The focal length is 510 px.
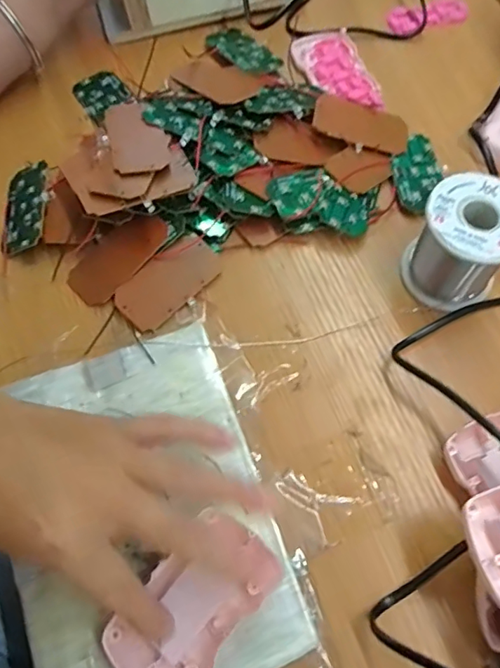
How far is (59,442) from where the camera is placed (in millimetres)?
236

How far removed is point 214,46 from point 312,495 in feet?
1.231

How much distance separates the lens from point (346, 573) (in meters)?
0.279

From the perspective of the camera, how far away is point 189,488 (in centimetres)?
23.0

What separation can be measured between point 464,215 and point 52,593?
31.3cm

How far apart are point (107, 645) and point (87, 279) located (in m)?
0.220

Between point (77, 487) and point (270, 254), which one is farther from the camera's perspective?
point (270, 254)

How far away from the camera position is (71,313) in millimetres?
345

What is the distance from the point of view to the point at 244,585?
0.848ft

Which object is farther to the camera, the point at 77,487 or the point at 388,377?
the point at 388,377

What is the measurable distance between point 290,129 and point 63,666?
14.61 inches

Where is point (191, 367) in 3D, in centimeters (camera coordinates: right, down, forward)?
(-3.6, 2.1, 32.4)

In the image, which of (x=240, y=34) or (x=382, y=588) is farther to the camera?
(x=240, y=34)

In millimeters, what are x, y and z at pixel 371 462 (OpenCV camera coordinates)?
(73, 77, 302)

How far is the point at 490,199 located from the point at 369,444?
16.4 centimetres

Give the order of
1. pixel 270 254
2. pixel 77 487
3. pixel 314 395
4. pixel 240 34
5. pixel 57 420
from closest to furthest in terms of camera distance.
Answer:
pixel 77 487
pixel 57 420
pixel 314 395
pixel 270 254
pixel 240 34

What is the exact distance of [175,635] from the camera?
25.1 centimetres

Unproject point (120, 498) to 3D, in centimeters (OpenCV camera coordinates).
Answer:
(-5.5, 7.1, 22.1)

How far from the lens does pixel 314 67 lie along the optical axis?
43.6 centimetres

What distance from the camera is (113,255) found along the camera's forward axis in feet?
1.177

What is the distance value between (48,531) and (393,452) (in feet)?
0.634

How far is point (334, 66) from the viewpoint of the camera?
1.412ft

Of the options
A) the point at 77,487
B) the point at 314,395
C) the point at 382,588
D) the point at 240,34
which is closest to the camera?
the point at 77,487
